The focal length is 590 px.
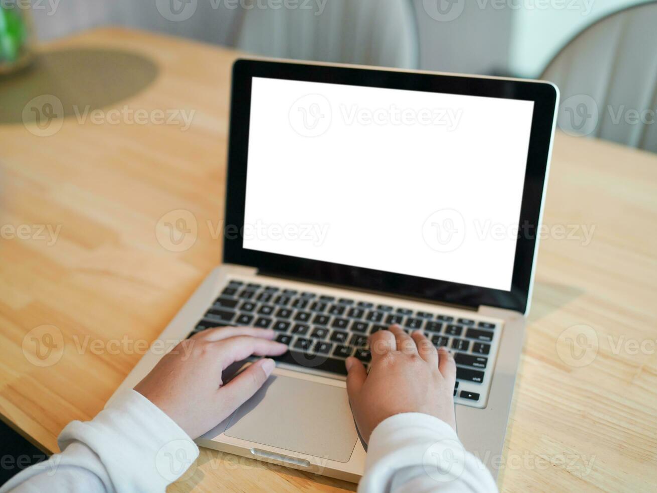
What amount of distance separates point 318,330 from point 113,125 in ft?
2.50

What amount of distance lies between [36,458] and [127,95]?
2.55 ft

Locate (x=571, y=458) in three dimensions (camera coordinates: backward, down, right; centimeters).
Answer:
(-53, 19, 22)

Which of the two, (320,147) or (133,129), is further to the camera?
(133,129)

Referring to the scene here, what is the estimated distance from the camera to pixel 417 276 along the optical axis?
0.67 m

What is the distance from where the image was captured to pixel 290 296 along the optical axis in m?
0.70

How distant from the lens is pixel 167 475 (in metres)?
0.51

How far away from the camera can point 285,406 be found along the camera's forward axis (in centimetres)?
57

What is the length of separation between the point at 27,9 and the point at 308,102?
131cm

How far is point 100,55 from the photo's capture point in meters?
1.51

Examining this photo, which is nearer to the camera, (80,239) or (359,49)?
(80,239)

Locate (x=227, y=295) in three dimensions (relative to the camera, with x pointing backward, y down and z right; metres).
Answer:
(-0.71, 0.06, -0.12)

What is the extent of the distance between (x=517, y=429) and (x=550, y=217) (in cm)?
42

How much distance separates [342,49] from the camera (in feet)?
4.89

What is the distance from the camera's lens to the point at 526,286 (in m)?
0.64

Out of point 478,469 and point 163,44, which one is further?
point 163,44

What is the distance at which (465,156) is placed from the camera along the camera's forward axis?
0.64 meters

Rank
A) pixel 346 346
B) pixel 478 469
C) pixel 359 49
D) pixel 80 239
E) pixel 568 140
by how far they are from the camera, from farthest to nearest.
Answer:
pixel 359 49 → pixel 568 140 → pixel 80 239 → pixel 346 346 → pixel 478 469

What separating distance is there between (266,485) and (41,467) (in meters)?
0.19

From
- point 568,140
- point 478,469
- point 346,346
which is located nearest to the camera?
point 478,469

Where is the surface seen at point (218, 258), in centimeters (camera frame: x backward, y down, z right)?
(-83, 2, -15)

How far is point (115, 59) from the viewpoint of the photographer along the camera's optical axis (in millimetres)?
1482

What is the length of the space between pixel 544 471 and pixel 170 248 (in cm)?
57
